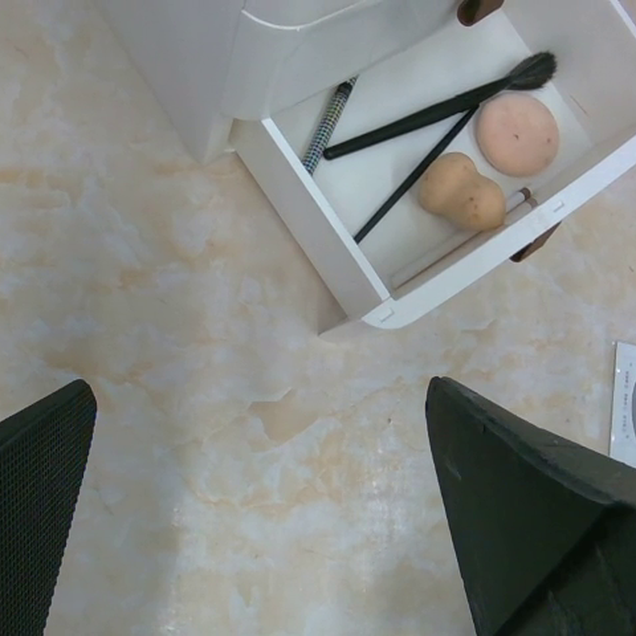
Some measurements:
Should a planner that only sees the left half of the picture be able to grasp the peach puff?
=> No.
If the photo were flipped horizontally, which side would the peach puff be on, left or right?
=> Left.
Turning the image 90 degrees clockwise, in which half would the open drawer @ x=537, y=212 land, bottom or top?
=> Bottom.
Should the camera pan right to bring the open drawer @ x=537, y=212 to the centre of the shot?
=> Yes.
